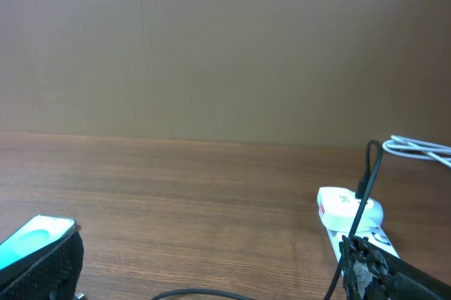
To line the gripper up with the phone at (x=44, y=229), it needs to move 22.6 cm to the left.
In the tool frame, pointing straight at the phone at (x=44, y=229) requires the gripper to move down.
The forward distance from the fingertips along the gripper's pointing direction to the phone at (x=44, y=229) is 20.7 cm.
